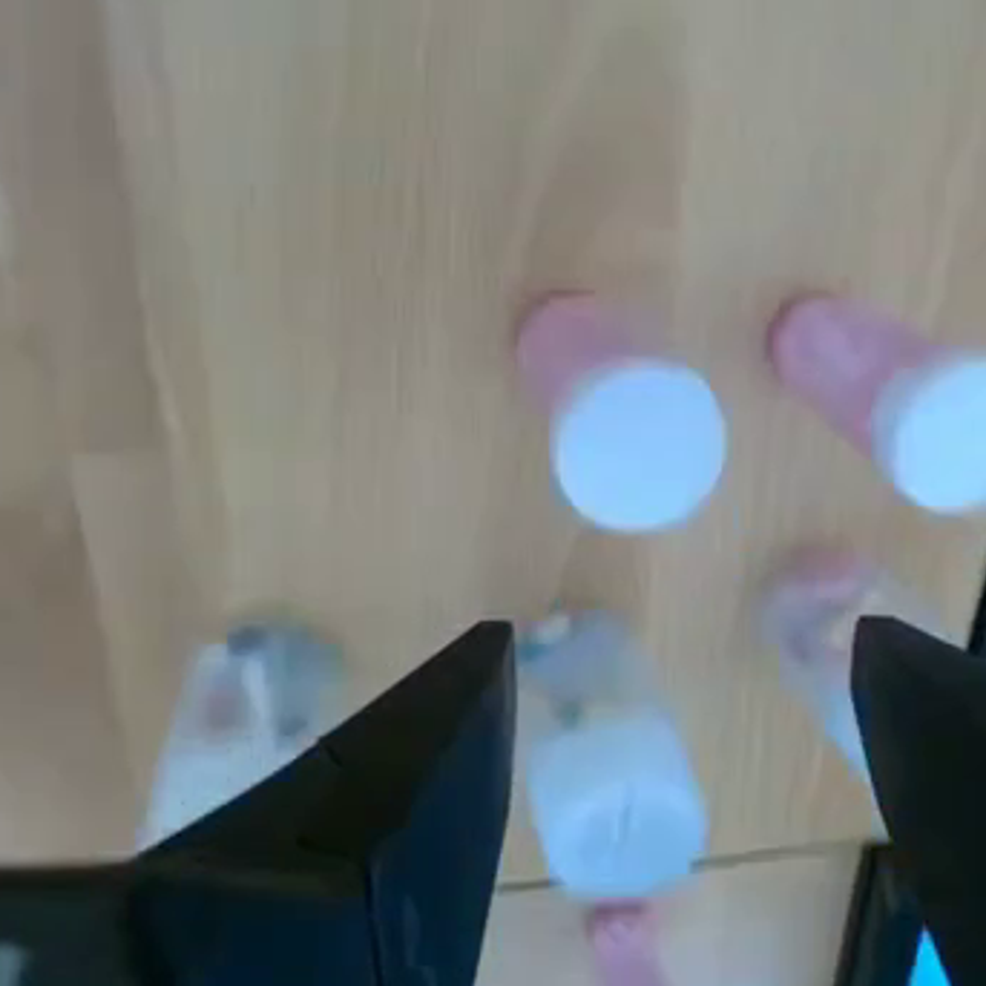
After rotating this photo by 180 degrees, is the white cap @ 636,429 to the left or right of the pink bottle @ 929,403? right
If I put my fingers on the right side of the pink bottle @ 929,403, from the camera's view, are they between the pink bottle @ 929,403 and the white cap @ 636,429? no
